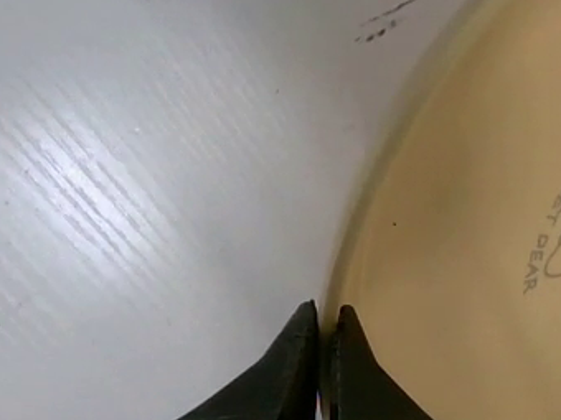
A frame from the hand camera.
**how about the surface at (307,233), is it farther than 30 centimetres from the camera
Format: JSON**
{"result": false}

**What distance separates the surface at (546,170) from the surface at (68,27) in centimeters? Format: JSON**
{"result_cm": 13.2}

**I'm wondering how far the surface at (228,188) is from the surface at (546,213). Give it in centimeters. Format: JSON**
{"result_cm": 9.6}

**From where this photo was taken, how far away is the surface at (68,27) in centimeters? Format: JSON**
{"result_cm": 18.1}

**Which one's further back, the surface at (228,188) or the surface at (546,170)? Format: JSON**
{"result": "surface at (228,188)"}

**Give me the range from the camera to the surface at (546,213). Give it in centimeters. Format: JSON**
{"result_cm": 16.6}

**What's the range from the camera to the surface at (480,84) in centimeters? Format: JSON**
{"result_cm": 14.2}

**What's the range from the camera to the surface at (60,48) in centimeters? Format: JSON**
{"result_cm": 18.4}

